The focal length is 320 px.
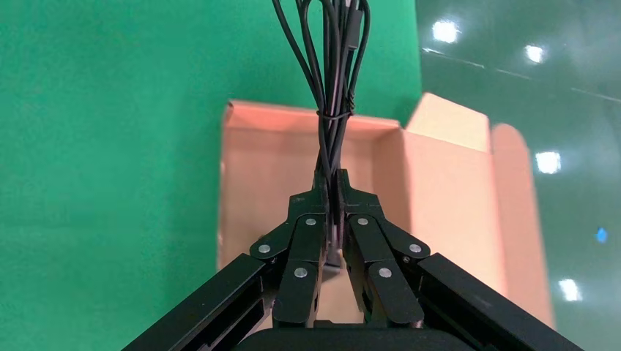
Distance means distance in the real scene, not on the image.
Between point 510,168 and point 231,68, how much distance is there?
39.4cm

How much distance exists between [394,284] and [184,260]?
239 millimetres

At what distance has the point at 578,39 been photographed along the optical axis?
157.5cm

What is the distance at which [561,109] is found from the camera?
1.406 metres

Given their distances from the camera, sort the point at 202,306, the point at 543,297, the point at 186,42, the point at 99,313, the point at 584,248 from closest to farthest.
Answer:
1. the point at 202,306
2. the point at 99,313
3. the point at 186,42
4. the point at 543,297
5. the point at 584,248

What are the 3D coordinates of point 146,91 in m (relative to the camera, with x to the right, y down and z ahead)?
(-0.152, -0.080, 0.290)

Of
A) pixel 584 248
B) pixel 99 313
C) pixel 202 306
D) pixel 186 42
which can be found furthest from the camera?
pixel 584 248

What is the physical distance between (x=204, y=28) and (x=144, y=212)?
191 mm

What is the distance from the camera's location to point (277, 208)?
1.037 ft

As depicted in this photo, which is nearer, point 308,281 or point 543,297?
point 308,281

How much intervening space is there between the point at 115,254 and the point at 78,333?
2.41 inches

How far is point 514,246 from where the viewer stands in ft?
1.382

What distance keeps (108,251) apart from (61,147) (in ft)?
0.304

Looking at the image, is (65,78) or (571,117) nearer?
(65,78)

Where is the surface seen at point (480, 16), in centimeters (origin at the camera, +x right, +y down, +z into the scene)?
(69.3, -67.4, 131.0)

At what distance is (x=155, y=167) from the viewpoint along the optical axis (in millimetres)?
282

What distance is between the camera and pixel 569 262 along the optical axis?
4.037ft

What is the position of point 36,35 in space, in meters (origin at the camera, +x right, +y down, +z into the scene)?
(-0.230, -0.120, 0.264)

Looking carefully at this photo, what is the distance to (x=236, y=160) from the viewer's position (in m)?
0.308

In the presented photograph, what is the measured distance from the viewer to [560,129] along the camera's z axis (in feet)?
4.506

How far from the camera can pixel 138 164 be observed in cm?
27.7

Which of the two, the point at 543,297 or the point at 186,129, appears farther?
the point at 543,297

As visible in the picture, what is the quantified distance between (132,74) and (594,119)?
6.300 ft
